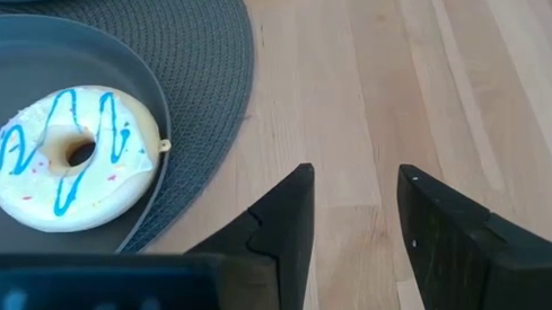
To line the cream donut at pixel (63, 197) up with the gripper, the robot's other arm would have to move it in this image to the right.
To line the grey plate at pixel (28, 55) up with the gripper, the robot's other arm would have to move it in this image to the right.
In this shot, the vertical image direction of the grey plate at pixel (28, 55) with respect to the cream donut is up.
